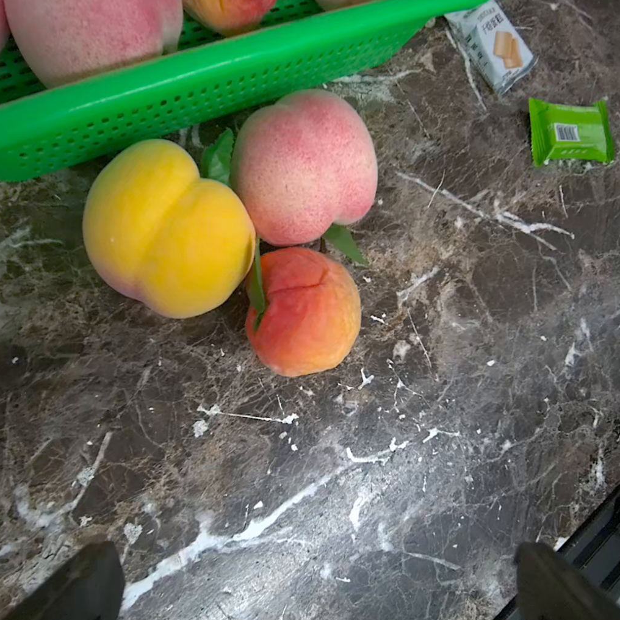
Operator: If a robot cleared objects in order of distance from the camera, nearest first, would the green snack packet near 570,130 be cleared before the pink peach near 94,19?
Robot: no
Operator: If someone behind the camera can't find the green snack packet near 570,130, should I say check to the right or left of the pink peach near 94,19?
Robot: right
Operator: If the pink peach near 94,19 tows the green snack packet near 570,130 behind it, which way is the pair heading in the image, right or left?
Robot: left
